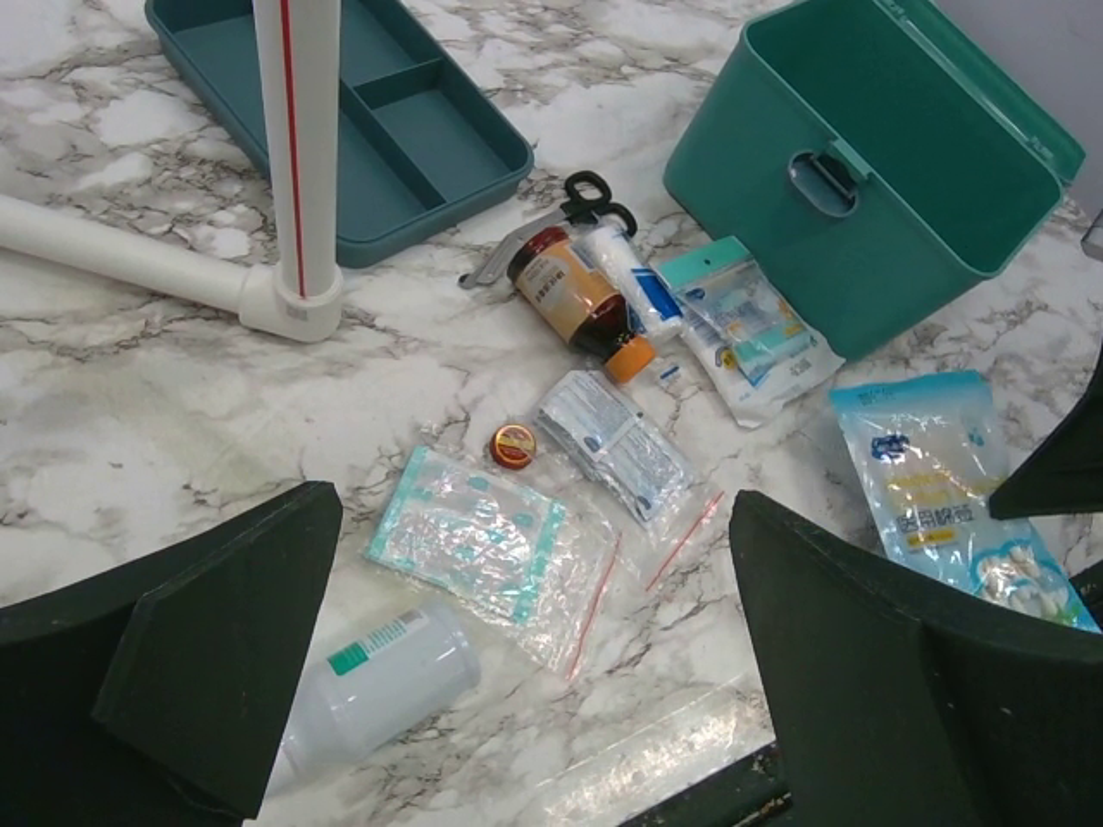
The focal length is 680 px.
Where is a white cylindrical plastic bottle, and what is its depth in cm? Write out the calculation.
Pixel: (371, 681)
Edges: (333, 654), (382, 745)
Span in pixels = sqrt((382 - 333)^2 + (745 - 654)^2) = 103 px
Real span: about 4.3 cm
Distance from the camera = focal length * real span / span in pixels = 680 * 4.3 / 103 = 28.4 cm
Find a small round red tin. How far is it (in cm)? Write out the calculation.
Pixel: (512, 445)
Edges: (488, 447), (536, 447)
Span in pixels = 536 - 488 = 48 px
Real span: about 2.8 cm
Distance from the camera = focal length * real span / span in pixels = 680 * 2.8 / 48 = 39.7 cm
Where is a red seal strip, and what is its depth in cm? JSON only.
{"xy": [595, 602], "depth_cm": 36.6}
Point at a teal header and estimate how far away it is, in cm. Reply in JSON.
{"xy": [705, 262], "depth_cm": 46.2}
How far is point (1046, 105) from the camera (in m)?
0.737
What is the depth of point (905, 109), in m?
0.492
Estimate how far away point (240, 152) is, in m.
0.409
